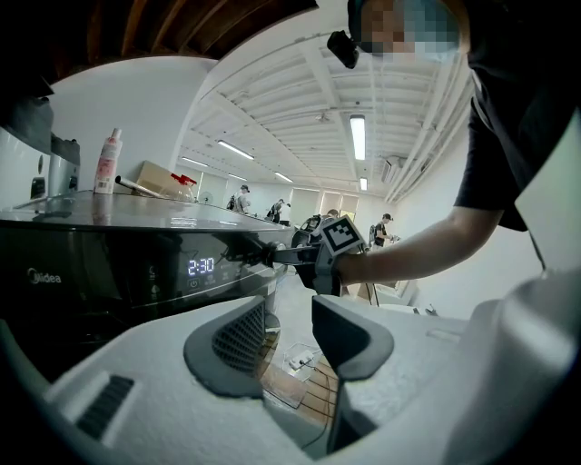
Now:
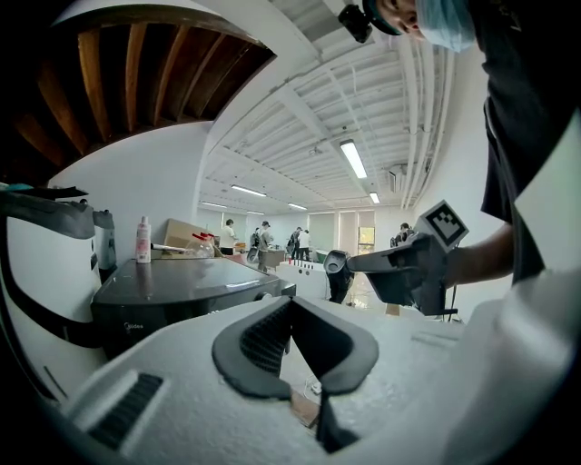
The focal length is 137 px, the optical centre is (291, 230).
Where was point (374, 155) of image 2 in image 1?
[377, 141]
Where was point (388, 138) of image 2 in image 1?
[396, 127]
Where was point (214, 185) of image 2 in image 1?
[199, 139]
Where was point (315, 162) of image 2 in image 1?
[316, 131]
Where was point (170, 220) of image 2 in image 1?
[145, 162]
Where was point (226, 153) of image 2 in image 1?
[221, 101]
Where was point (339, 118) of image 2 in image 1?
[356, 92]
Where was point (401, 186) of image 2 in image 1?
[392, 179]
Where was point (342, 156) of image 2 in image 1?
[347, 131]
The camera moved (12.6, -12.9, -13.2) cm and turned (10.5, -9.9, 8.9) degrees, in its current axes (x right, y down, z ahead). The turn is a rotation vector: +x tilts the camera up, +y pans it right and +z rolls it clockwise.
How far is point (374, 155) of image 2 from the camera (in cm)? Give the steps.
Match in image 1: (377, 141)
Lens distortion: too large to triangulate
Depth ≈ 219.5 cm
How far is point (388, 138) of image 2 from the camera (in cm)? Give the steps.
Match in image 1: (396, 127)
Lens distortion: too large to triangulate
Depth ≈ 166.6 cm
